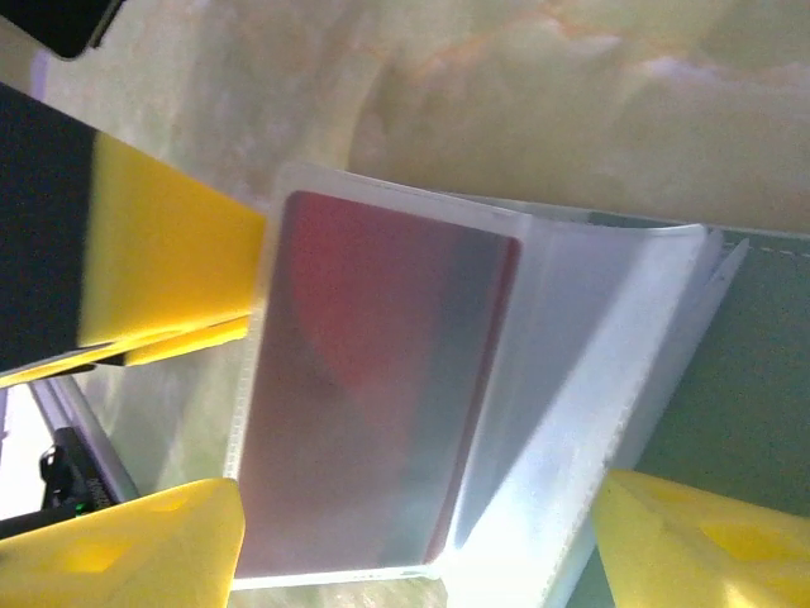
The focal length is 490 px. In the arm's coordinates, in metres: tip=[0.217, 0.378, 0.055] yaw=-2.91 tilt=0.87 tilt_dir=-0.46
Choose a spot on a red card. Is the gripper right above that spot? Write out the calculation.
Red card: at (368, 381)
Going straight down, the gripper lands at: (515, 462)
Gap right in the image ≈ -0.011 m
Gap up in the image ≈ 0.021 m
Image right, in the arm's axes = (cos(yaw), sin(yaw)) = (cos(-2.91), sin(-2.91)) = (-0.973, -0.230)
Image up, in the arm's axes = (-sin(yaw), cos(yaw)) = (0.230, -0.973)
Move = gap right × image right + gap up × image up = -0.011 × (-0.973, -0.230) + 0.021 × (0.230, -0.973) = (0.016, -0.018) m
Goal = tip + move = (0.217, 0.378) + (0.016, -0.018) = (0.233, 0.360) m
Distance to move = √(0.016² + (-0.018)²) = 0.024 m
Lined up (within 0.02 m)? 0.024 ≥ 0.02, so no
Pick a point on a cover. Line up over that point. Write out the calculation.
Cover: at (760, 356)
Going straight down, the gripper lands at: (515, 462)
Gap right in the image ≈ 0.050 m
Gap up in the image ≈ 0.024 m
Image right, in the arm's axes = (cos(yaw), sin(yaw)) = (cos(-2.91), sin(-2.91)) = (-0.973, -0.230)
Image up, in the arm's axes = (-sin(yaw), cos(yaw)) = (0.230, -0.973)
Move = gap right × image right + gap up × image up = 0.050 × (-0.973, -0.230) + 0.024 × (0.230, -0.973) = (-0.043, -0.035) m
Goal = tip + move = (0.217, 0.378) + (-0.043, -0.035) = (0.174, 0.343) m
Distance to move = √((-0.043)² + (-0.035)²) = 0.055 m
Already lined up (within 0.02 m)? 0.055 ≥ 0.02, so no
